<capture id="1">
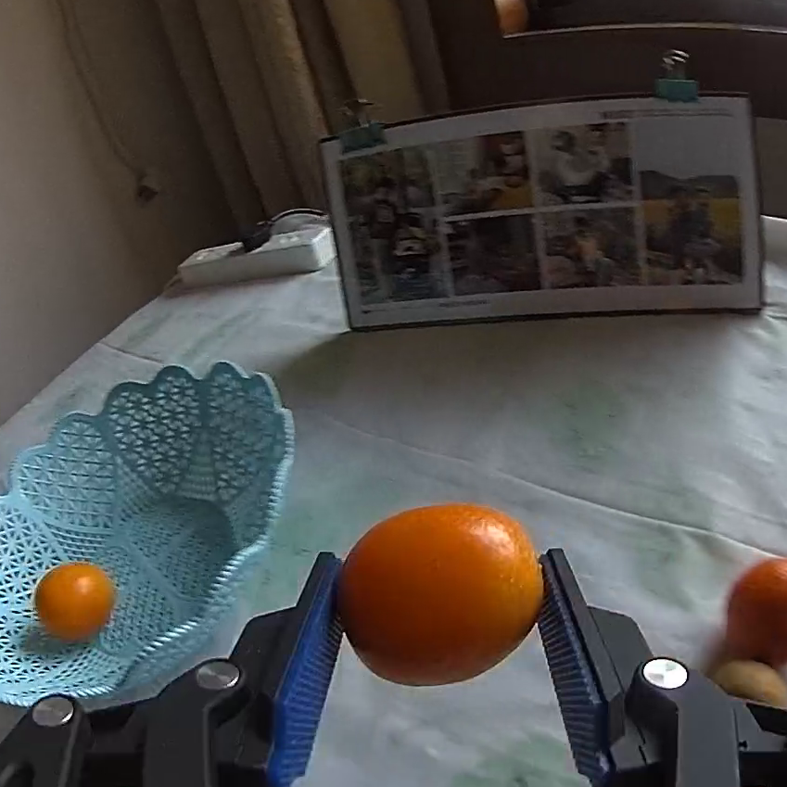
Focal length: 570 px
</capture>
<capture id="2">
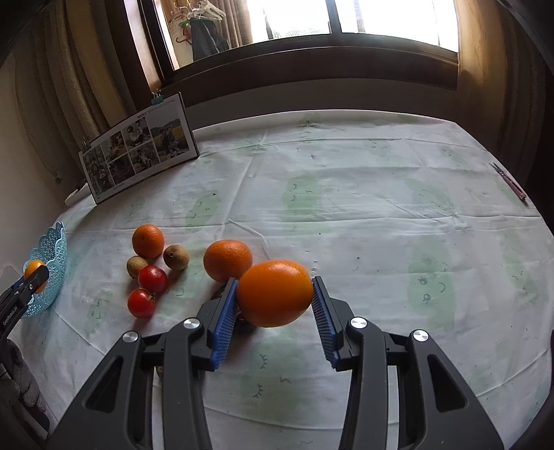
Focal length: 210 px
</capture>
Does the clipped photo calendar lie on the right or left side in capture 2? left
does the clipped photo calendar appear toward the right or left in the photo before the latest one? right
